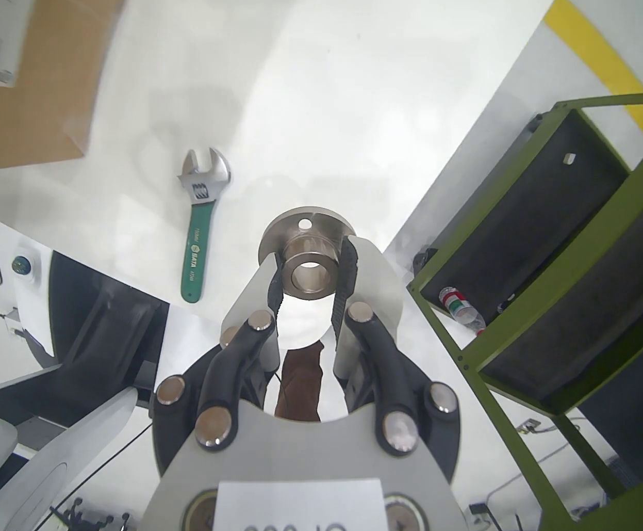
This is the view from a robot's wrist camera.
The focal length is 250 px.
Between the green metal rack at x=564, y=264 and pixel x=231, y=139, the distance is 581 millimetres.
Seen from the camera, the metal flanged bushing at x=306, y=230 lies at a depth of 129 millimetres.
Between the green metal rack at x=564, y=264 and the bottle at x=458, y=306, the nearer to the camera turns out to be the green metal rack.
